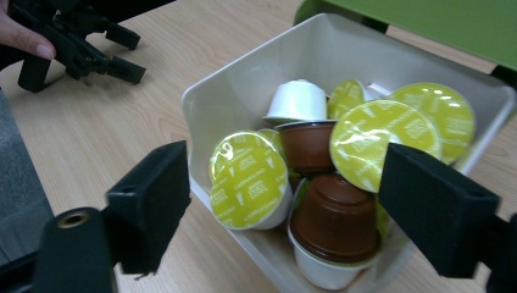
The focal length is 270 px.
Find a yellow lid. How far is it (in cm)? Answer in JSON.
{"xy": [383, 121], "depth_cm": 14.4}
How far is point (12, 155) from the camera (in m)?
1.081
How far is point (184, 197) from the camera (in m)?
0.089
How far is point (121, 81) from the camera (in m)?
0.348
